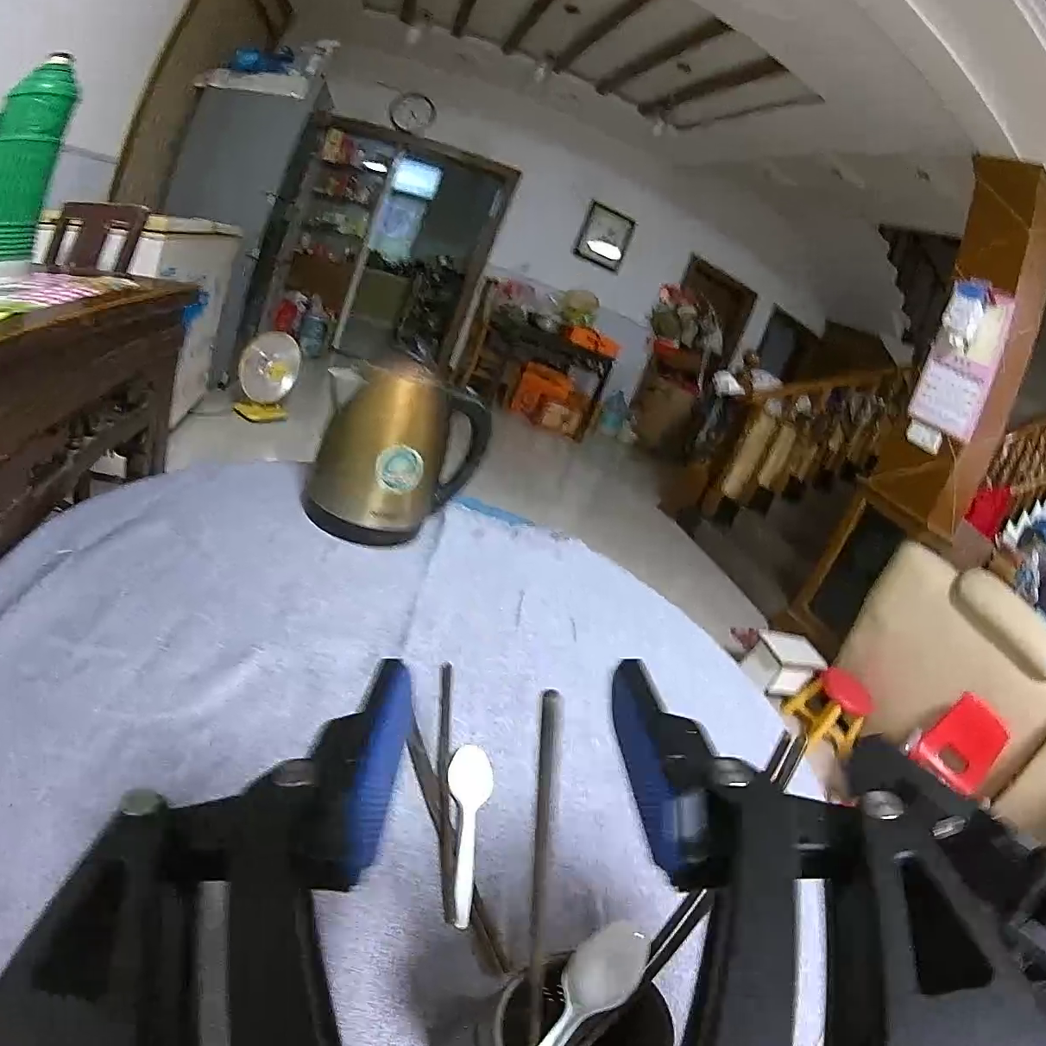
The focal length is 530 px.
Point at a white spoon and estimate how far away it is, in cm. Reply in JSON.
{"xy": [471, 772], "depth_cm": 35.7}
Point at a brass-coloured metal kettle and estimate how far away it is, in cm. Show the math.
Pixel: (375, 484)
Edges: (378, 545), (419, 363)
Size in the image = √((419 − 378)² + (545 − 363)²) = 187 px
Physical size ≈ 20.9 cm
Depth = focal length × physical size ÷ size in the image = 530 × 20.9 ÷ 187 = 59.2 cm
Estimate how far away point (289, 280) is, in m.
3.68
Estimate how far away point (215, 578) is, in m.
0.44
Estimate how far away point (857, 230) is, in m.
3.44
